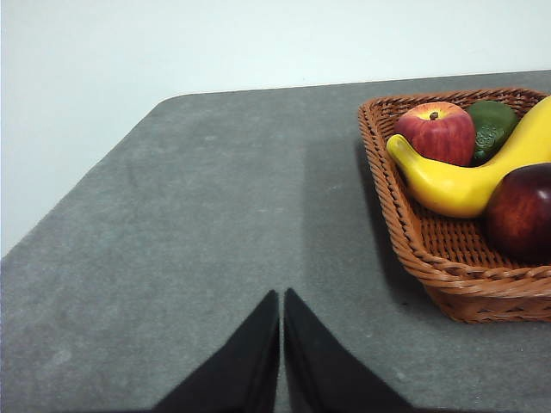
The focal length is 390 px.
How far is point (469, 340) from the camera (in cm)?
23.8
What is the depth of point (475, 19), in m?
0.631
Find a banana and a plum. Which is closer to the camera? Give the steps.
Banana: at (469, 172), depth: about 30.0 cm
Plum: at (521, 211), depth: about 25.2 cm
Compare the depths: 25.2 < 30.0
Answer: plum
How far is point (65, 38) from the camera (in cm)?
68.3
